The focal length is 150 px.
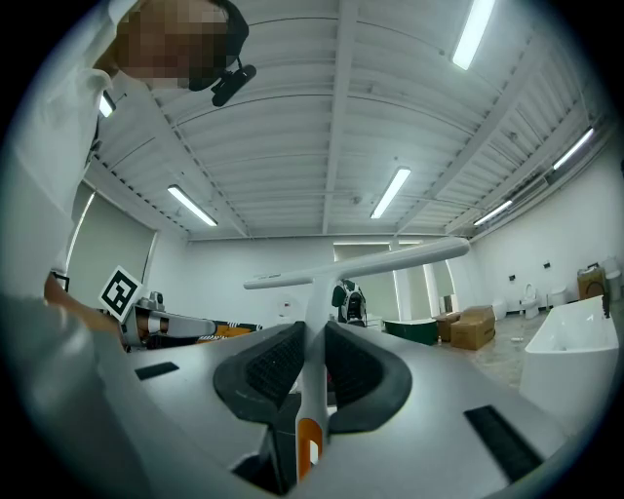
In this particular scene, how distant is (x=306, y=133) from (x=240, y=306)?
3.474 metres

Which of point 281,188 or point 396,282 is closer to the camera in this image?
point 281,188

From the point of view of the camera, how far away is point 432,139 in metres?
1.311

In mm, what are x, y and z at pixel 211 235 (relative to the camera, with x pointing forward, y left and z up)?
(3444, 2771, 389)

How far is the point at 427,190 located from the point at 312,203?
2.181m

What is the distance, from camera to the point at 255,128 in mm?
1303

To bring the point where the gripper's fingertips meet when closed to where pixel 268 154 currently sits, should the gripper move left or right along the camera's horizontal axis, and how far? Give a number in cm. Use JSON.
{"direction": "left", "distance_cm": 59.4}

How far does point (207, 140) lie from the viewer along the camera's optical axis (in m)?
1.318

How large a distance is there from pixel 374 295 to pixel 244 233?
3450mm

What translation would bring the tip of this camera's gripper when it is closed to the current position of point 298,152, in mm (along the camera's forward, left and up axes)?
(1570, 199, 1301)

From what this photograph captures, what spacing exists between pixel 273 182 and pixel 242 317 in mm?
2872

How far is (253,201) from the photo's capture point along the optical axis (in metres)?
2.523

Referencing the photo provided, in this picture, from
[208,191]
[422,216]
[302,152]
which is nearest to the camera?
[302,152]

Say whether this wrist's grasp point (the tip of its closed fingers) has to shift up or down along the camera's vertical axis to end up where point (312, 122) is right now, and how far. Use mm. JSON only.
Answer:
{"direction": "up", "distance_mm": 1439}

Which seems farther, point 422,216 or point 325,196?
point 422,216

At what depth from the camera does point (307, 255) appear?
11.378 feet

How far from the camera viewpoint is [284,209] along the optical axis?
2.832m

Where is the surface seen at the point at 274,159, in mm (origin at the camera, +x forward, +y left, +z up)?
(1749, 541, 1213)

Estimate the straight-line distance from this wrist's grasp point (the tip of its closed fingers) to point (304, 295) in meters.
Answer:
3.198

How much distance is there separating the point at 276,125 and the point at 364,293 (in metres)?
3.504

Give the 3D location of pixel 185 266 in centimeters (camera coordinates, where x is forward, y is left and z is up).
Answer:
(325.6, 353.7, -45.7)

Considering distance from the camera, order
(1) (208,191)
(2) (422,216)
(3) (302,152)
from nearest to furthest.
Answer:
(3) (302,152), (1) (208,191), (2) (422,216)

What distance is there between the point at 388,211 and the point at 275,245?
271.5cm

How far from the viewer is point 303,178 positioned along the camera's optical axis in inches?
83.32

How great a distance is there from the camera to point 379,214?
2414 millimetres

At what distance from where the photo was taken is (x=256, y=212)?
114.37 inches
